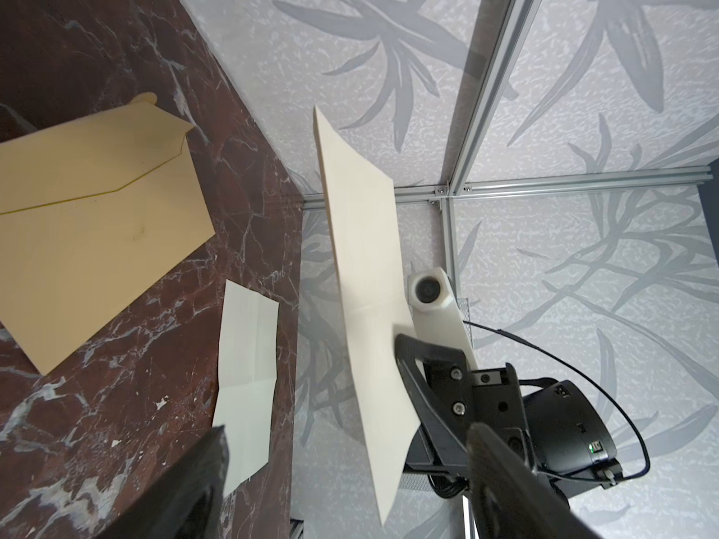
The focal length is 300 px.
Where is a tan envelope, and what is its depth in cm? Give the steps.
Location: (56, 234)
Edges: (27, 135), (147, 289)
Size in the image = sqrt((147 - 27)^2 + (289 - 135)^2) = 195 px
Real size ≈ 13.9 cm
Depth = focal length * real size / size in the image = 300 * 13.9 / 195 = 21.4 cm
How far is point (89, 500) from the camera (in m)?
0.221
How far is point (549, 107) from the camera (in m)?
0.540
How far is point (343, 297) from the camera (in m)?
0.127
